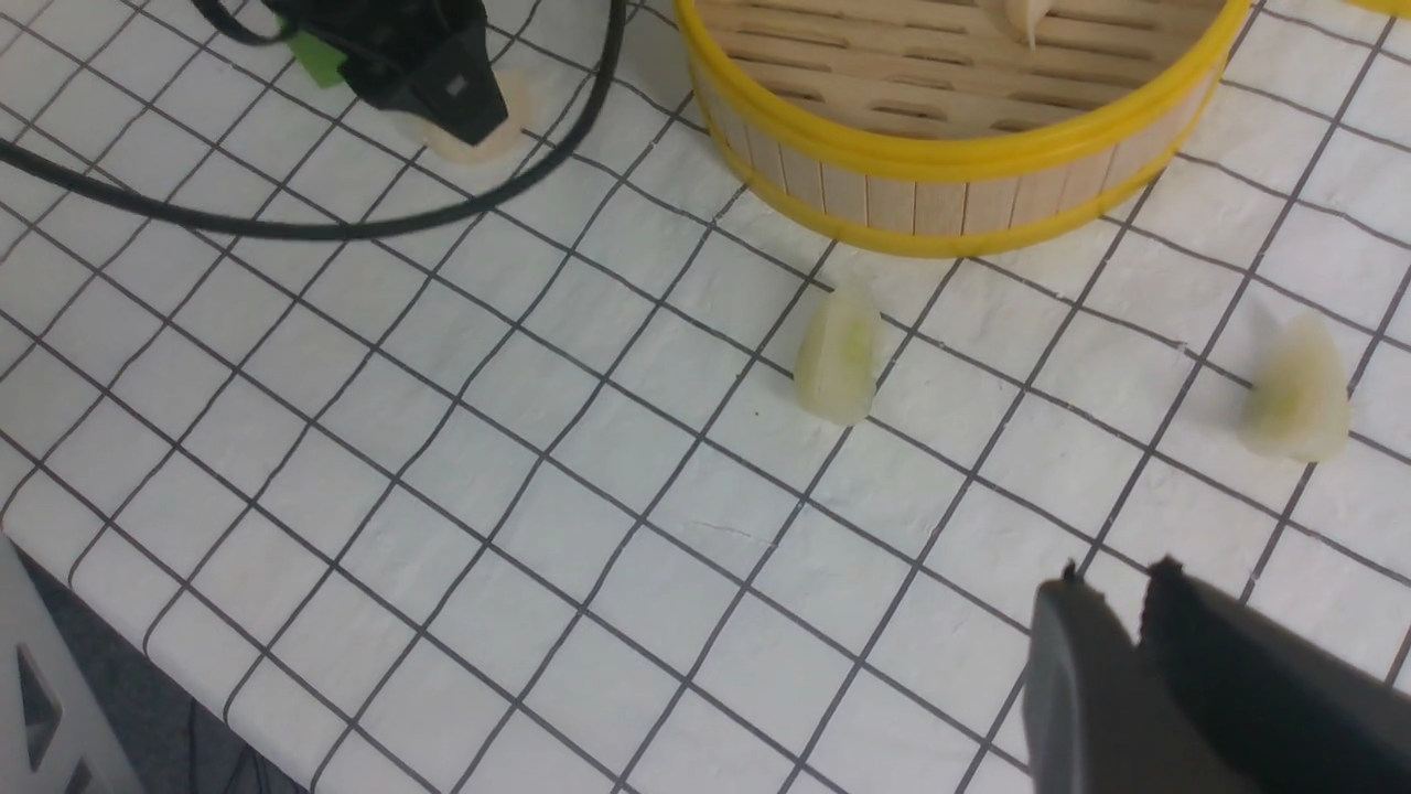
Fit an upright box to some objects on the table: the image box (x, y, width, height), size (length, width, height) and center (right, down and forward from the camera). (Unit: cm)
- pale green vegetable piece: [1240, 312, 109, 150]; [5.3, 3.0, 2.2]; [20.5, -0.1, 34.3] cm
- pale green vegetable piece: [795, 281, 86, 145]; [5.3, 2.8, 2.6]; [5.1, -1.4, 37.8] cm

